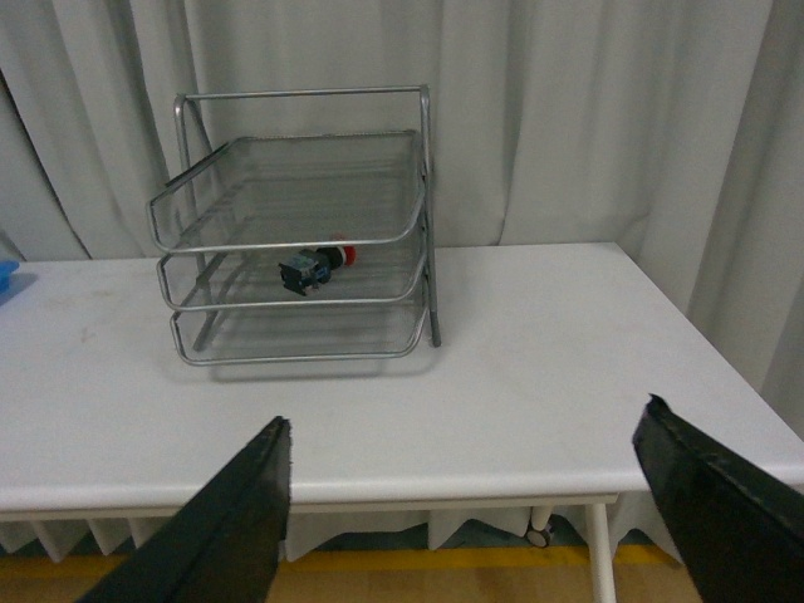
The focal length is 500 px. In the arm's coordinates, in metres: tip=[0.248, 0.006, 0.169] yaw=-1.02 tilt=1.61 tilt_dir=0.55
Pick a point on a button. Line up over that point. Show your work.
Button: at (315, 266)
Spot straight below the gripper: below the picture
Offset right in the picture ≈ -0.101 m
Offset up in the picture ≈ 0.382 m
Picture right, in the arm's axes = (cos(yaw), sin(yaw)) = (cos(-1.02), sin(-1.02)) = (0.523, -0.852)
Picture up, in the arm's axes = (-sin(yaw), cos(yaw)) = (0.852, 0.523)
Move = offset right × picture right + offset up × picture up = -0.101 × (0.523, -0.852) + 0.382 × (0.852, 0.523) = (0.273, 0.286) m
Target = tip + move = (0.248, 0.006) + (0.273, 0.286) = (0.521, 0.292) m
Distance to move = √(0.273² + 0.286²) = 0.395 m
Already lined up (within 0.02 m)? 0.395 ≥ 0.02, so no
